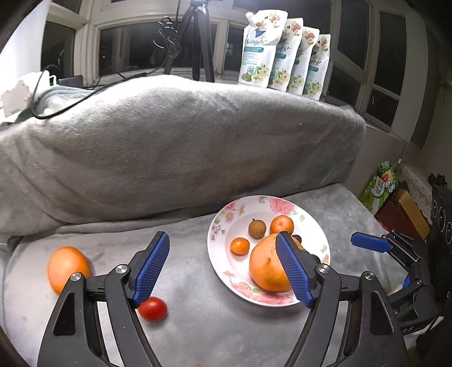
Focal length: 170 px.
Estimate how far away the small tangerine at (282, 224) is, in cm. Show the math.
Real size: about 3.5 cm
Endpoints: (270, 224), (294, 225)
Size in pixels = sqrt((294 - 270)^2 + (225 - 224)^2) = 24 px
Distance = focal length * real size / size in pixels = 170 * 3.5 / 24 = 24.8 cm
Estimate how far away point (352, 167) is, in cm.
38.2
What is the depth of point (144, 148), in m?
0.170
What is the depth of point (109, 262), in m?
0.188
